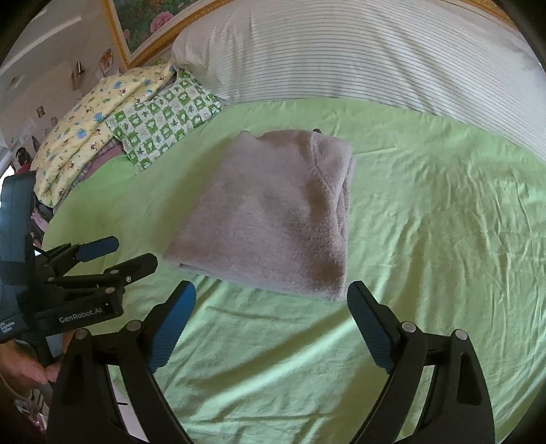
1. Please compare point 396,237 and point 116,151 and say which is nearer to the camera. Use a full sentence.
In this photo, of point 396,237 and point 116,151, the one closer to the camera is point 396,237.
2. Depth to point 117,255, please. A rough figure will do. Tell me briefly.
The distance from the camera to point 117,255 is 303 mm.
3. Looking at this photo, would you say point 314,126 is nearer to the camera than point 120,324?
nope
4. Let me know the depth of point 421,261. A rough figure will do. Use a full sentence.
The distance between the camera and point 421,261 comes out to 210 mm.
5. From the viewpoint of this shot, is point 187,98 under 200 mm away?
nope
